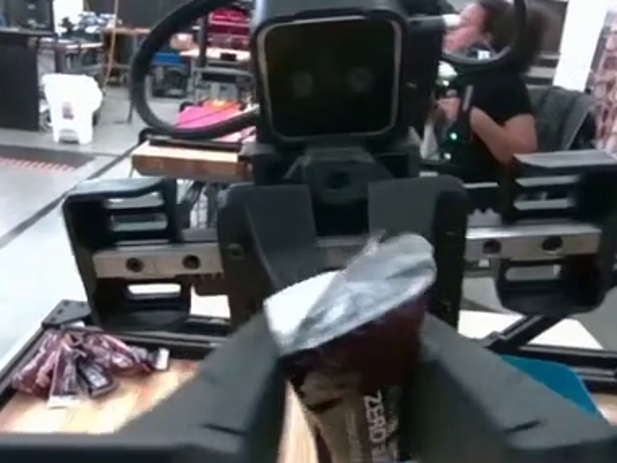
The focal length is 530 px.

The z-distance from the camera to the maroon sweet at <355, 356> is 0.09 m.
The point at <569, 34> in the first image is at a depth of 3.93 m.
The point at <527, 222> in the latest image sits 0.18 m from the camera.
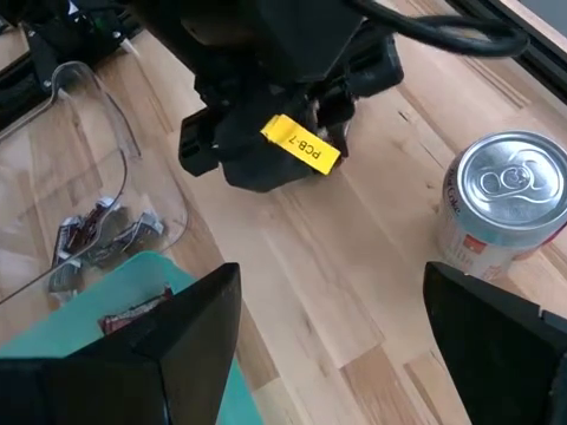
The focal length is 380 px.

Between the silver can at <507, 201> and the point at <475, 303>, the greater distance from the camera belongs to the silver can at <507, 201>.
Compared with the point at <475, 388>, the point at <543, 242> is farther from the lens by 0.10 m.
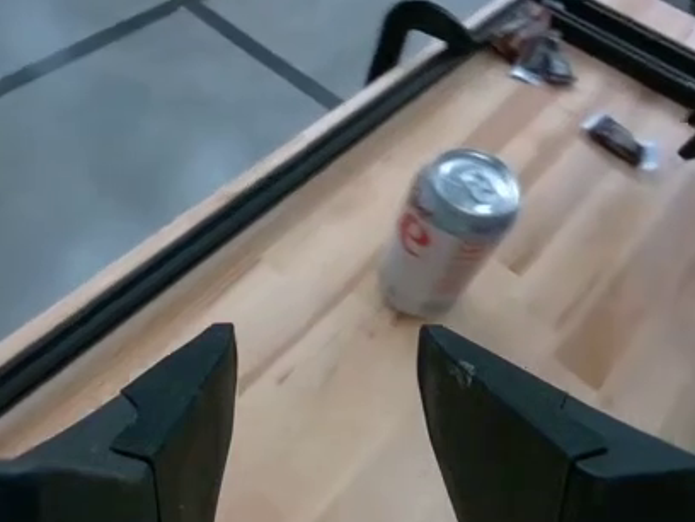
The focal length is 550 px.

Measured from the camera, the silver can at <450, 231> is 0.34 m away.
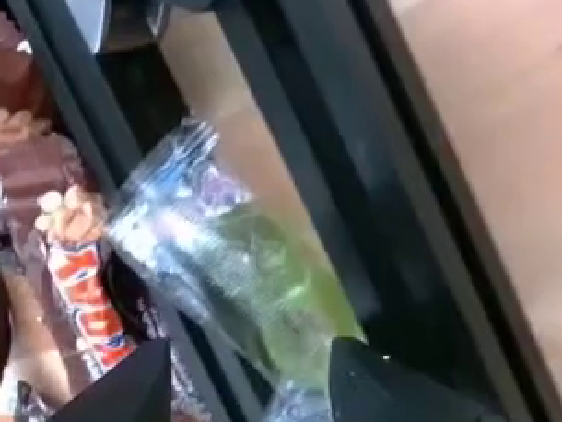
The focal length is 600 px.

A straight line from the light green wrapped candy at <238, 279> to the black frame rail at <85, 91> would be 0.05 m long.
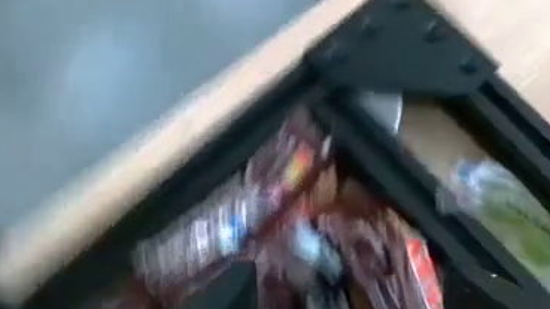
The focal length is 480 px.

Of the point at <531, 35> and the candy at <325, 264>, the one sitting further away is the point at <531, 35>.
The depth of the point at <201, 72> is 1.20 m.
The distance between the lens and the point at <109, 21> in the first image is 5.41 m.
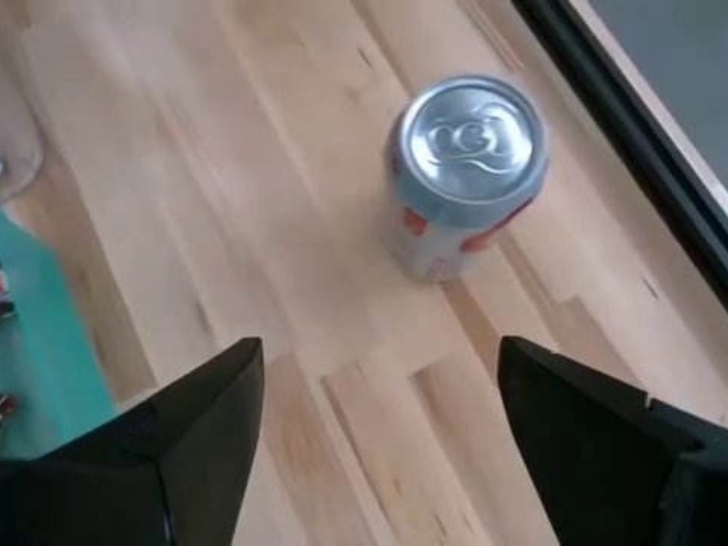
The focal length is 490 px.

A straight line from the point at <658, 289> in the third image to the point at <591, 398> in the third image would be 0.13 m long.
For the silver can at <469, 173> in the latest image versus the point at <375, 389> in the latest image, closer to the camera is the silver can at <469, 173> in the latest image.
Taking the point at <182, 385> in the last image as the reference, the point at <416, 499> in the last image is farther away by 0.20 m.
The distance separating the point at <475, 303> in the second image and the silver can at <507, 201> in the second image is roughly 0.13 m.
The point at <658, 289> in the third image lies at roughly 0.49 m from the camera.
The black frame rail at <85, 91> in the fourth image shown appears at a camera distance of 0.13 m.
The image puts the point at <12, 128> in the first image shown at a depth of 5.14 m.
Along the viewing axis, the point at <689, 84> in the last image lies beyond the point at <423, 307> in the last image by 0.98 m.
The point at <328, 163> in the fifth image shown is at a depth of 0.19 m.
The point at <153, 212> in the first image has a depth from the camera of 0.18 m.
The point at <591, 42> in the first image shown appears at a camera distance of 3.74 m.
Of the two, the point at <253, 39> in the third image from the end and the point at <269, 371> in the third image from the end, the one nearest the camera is the point at <253, 39> in the third image from the end.
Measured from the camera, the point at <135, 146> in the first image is 5.02 m away.
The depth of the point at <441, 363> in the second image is 0.28 m.
